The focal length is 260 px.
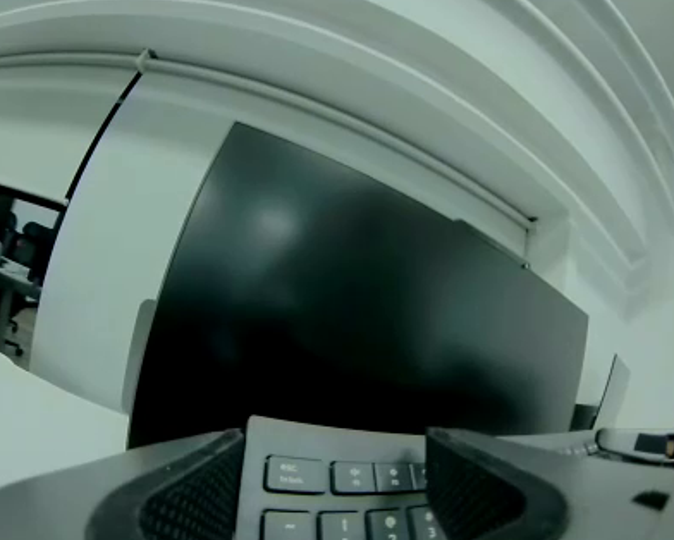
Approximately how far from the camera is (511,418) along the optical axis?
241 millimetres

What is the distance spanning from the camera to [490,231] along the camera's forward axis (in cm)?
105.5

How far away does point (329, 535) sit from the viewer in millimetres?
56

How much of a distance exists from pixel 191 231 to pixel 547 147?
1.340m

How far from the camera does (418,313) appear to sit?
0.706 ft

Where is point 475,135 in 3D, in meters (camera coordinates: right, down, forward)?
(0.480, -0.486, 0.816)

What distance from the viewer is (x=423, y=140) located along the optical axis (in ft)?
3.061

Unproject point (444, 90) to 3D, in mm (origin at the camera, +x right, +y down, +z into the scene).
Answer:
(377, -653, 814)

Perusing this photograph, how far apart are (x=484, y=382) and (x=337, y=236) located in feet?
0.686

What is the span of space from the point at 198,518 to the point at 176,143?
3.238 feet

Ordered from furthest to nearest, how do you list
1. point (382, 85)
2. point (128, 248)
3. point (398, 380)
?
point (382, 85), point (128, 248), point (398, 380)

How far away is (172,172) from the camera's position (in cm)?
73.6

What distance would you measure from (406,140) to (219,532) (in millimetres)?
1124

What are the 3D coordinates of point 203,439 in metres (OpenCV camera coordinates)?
(-0.044, 0.054, 0.068)

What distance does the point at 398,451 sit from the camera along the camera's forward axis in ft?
0.289

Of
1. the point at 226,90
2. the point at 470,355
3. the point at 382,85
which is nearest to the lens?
the point at 470,355

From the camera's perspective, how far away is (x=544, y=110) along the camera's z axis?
2.628ft

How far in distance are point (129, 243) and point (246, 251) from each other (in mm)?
753

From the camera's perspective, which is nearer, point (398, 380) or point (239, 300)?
point (239, 300)

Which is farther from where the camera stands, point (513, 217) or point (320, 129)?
point (513, 217)

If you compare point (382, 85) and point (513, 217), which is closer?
point (382, 85)

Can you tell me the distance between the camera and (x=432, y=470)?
74 mm

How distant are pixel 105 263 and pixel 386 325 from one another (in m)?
0.866
